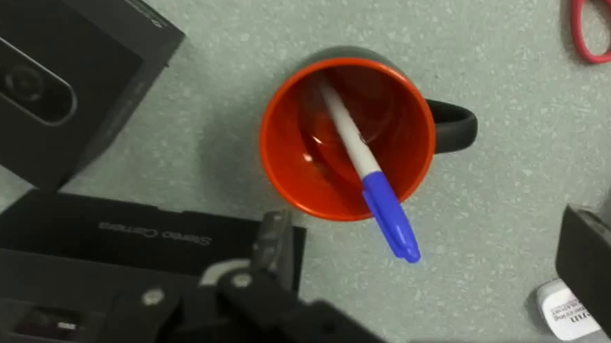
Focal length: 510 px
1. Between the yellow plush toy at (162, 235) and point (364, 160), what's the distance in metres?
I can't spot any yellow plush toy.
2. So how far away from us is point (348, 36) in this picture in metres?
Estimated at 0.319 metres.
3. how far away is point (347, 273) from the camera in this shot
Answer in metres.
It's about 0.394 metres away.
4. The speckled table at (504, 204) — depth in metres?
It's 0.359 metres away.
